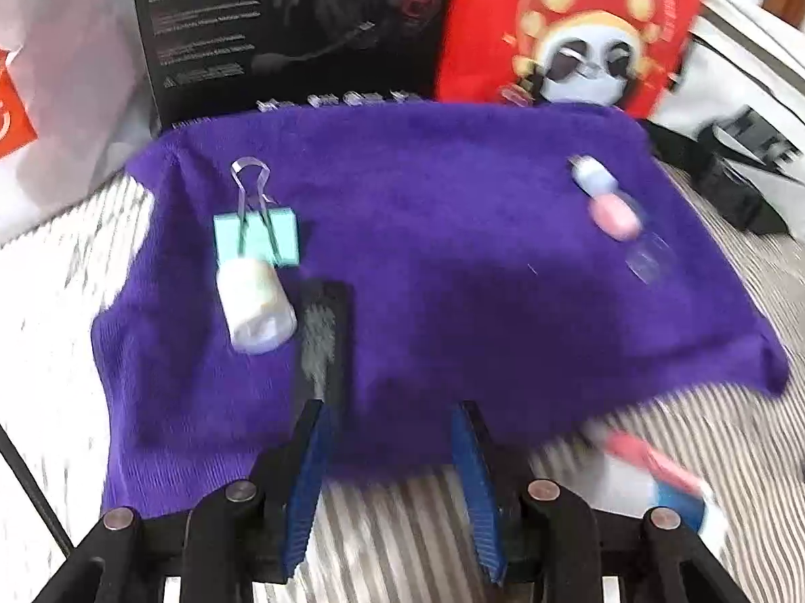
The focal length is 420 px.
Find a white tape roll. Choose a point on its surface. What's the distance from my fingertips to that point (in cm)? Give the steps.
Where the fingertips would meet: pixel (390, 414), depth ≈ 13.1 cm
White tape roll: pixel (260, 317), depth ≈ 16.6 cm
Ahead = object depth − fingertip depth = 16.6 − 13.1 = 3.5 cm
Right of the fingertips ≈ -5.4 cm
Down from the fingertips ≈ -3.0 cm
Distance = √(ahead² + right² + down²) = √(3.5² + (-5.4)² + (-3.0)²) = 7.1 cm
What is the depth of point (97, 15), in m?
0.152
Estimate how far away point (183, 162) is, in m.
0.208
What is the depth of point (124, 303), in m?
0.147
